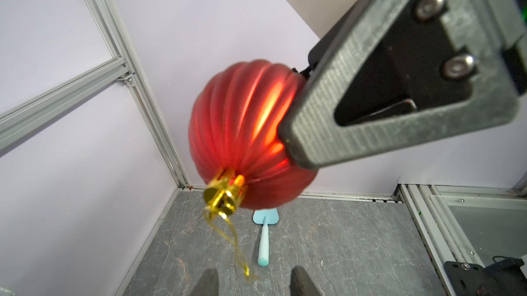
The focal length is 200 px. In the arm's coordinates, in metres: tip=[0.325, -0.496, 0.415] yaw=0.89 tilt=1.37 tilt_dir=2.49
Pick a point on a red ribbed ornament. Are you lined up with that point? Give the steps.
Red ribbed ornament: at (244, 100)
Where the gripper would land if lowered straight down: (250, 278)
Error right in the picture ≈ 0.010 m (as if seen from straight overhead; perspective puts the point's pixel left of the landing spot)
Error up in the picture ≈ 0.017 m
Picture right, in the arm's axes = (cos(yaw), sin(yaw)) = (cos(0.89), sin(0.89)) = (0.629, 0.777)
Picture up, in the arm's axes = (-sin(yaw), cos(yaw)) = (-0.777, 0.629)
Move = error right × picture right + error up × picture up = 0.010 × (0.629, 0.777) + 0.017 × (-0.777, 0.629) = (-0.007, 0.018) m
Goal = tip + move = (0.325, -0.496) + (-0.007, 0.018) = (0.318, -0.478) m
Distance to move = √((-0.007)² + 0.018²) = 0.019 m
Lined up (within 0.02 m)? 0.019 < 0.02, so yes
